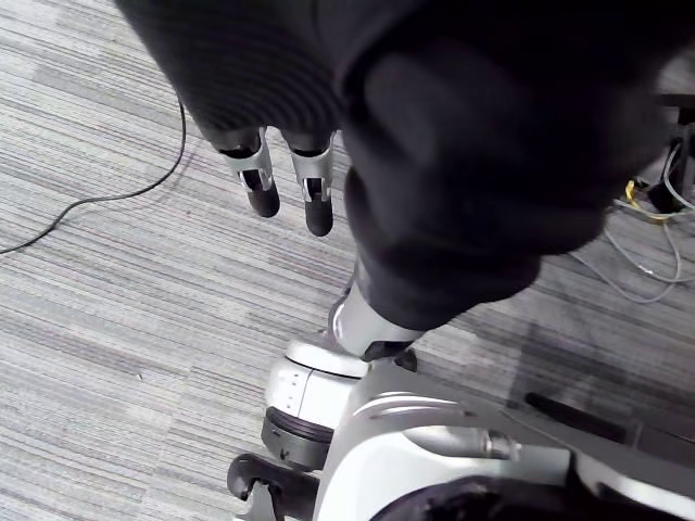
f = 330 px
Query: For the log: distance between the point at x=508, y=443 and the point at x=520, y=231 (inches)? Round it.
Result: About 4 in, straight-line.
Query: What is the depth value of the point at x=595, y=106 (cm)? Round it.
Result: It's 5 cm away.
